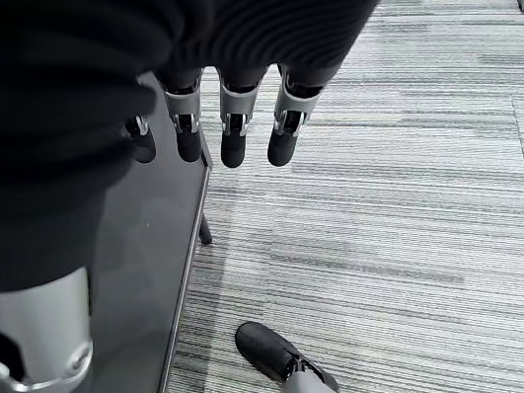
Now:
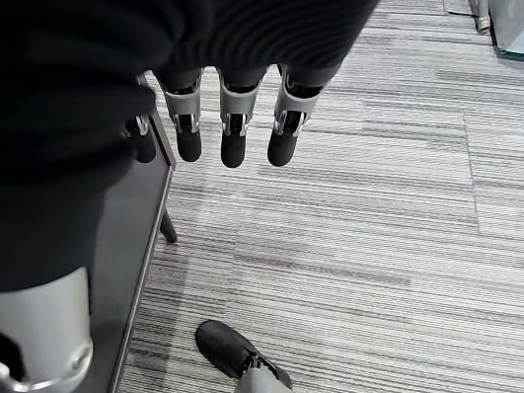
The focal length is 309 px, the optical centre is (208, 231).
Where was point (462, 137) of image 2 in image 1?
[512, 124]
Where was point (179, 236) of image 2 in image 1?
[214, 238]
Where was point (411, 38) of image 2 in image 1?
[448, 23]
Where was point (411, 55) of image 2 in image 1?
[451, 41]
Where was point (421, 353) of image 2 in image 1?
[479, 355]
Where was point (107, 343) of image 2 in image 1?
[153, 344]
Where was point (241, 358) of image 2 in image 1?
[284, 361]
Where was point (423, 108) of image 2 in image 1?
[467, 94]
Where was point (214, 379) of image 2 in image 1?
[256, 382]
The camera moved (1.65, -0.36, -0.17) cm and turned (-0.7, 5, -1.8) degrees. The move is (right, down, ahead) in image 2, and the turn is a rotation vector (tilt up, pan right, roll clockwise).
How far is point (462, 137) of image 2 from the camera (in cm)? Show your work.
In image 1: (512, 124)
Lens distortion: small
With the camera's turn undone = (512, 124) rotated by (0.7, -5, 1.8) degrees = (467, 137)
Parallax in x = 467 - 462 = 5 px, too small to triangulate
Depth ≈ 68.4 cm
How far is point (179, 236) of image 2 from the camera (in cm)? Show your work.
In image 1: (214, 238)
Lens distortion: small
With the camera's turn undone = (214, 238) rotated by (0.7, -5, 1.8) degrees = (187, 234)
Parallax in x = 187 - 179 = 8 px, too small to triangulate
Depth ≈ 66.4 cm
